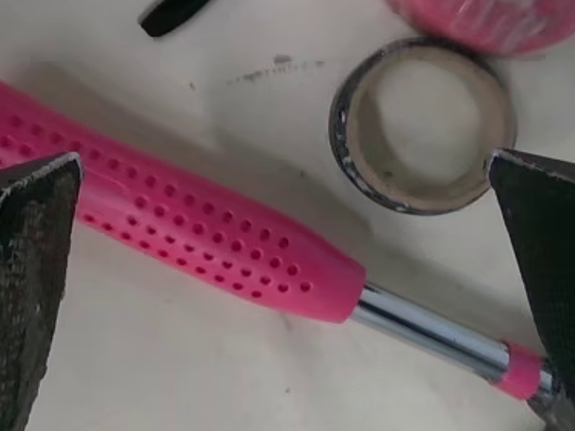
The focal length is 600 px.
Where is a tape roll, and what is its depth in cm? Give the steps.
Location: (368, 158)
Edge pixels: (377, 203), (464, 49)
Apparent size = √((464 - 377)² + (203 - 49)²) = 177 px
Actual size ≈ 4.3 cm
Depth = focal length · actual size / apparent size = 600 · 4.3 / 177 = 14.6 cm
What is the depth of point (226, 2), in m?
0.148
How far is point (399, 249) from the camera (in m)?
0.151
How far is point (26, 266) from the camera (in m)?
0.076
